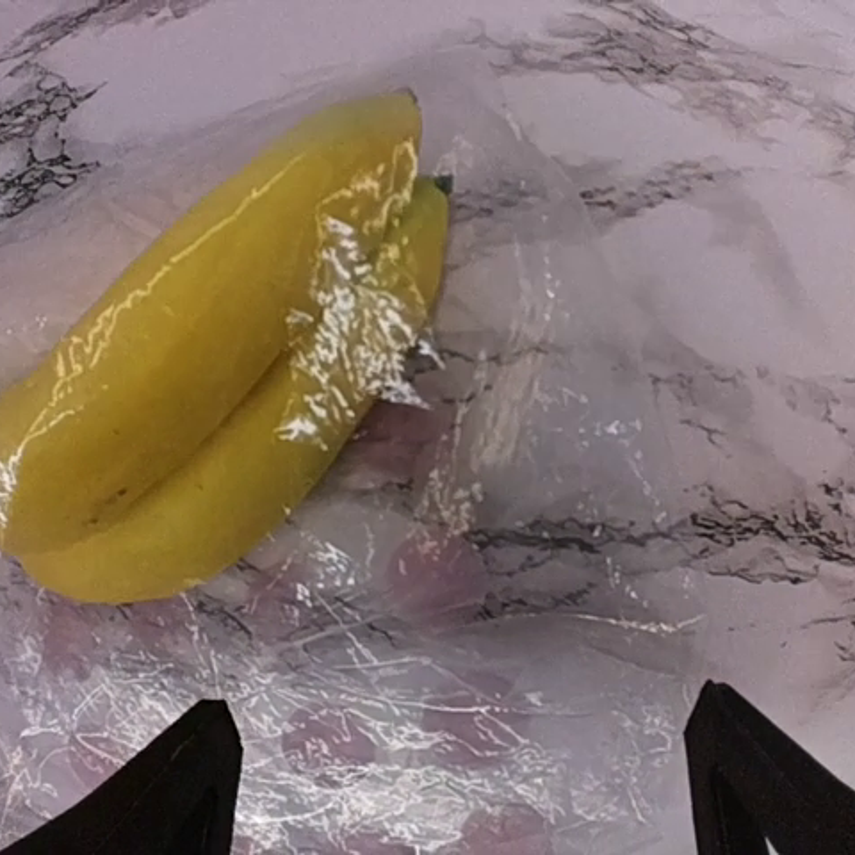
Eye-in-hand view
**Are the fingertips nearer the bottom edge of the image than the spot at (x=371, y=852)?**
No.

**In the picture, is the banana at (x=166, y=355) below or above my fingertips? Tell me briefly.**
The banana at (x=166, y=355) appears above the fingertips in the picture.

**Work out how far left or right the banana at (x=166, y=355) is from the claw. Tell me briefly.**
Roughly 5.3 cm left.

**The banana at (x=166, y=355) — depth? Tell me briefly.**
Its depth is about 10.1 cm.

